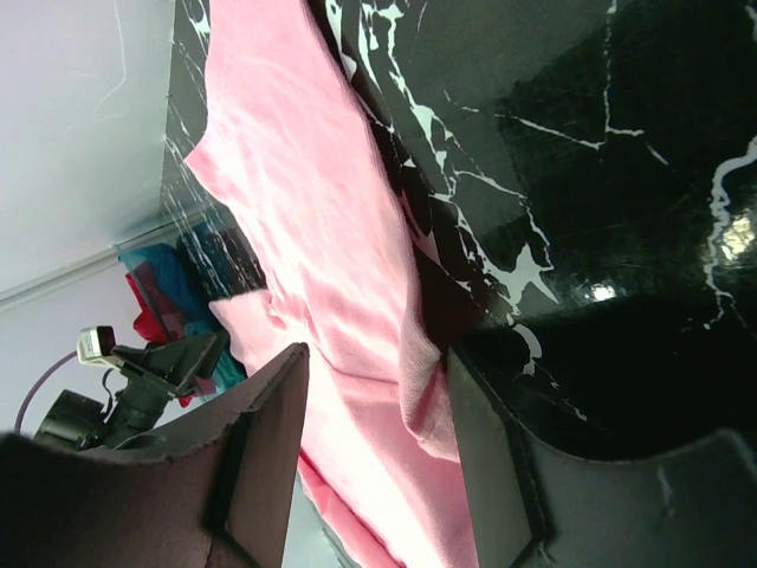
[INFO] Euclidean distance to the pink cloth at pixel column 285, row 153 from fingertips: 88 mm
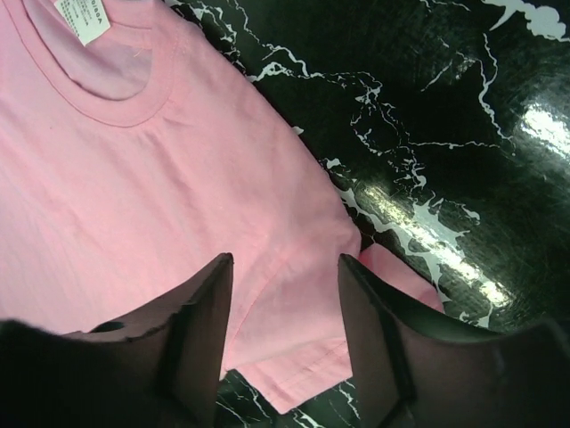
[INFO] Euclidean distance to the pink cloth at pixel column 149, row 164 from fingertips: 147 mm
